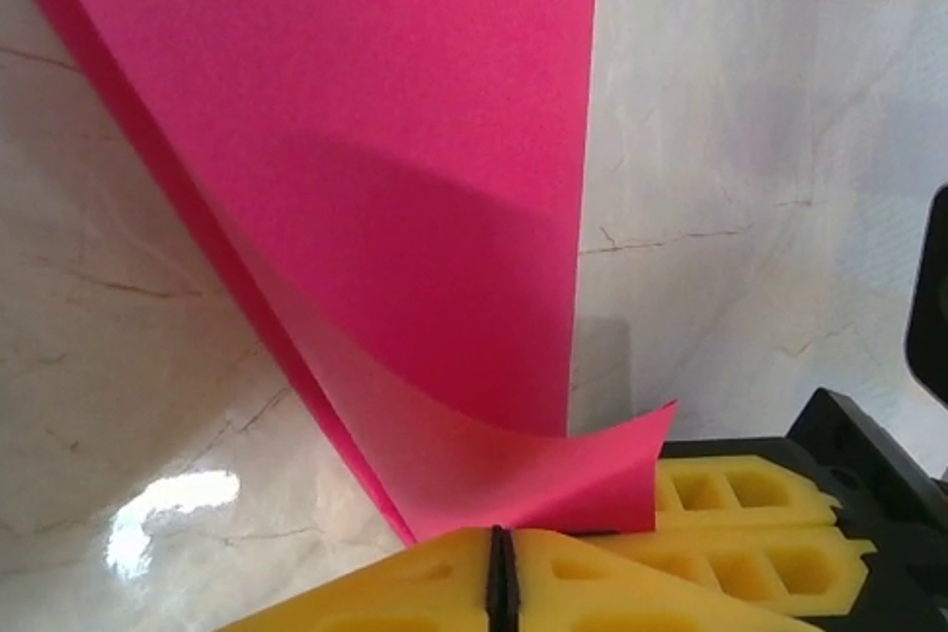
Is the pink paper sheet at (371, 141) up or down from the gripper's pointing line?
Up
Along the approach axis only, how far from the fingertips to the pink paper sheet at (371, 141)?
~2.9 centimetres
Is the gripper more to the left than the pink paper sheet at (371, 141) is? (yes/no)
No
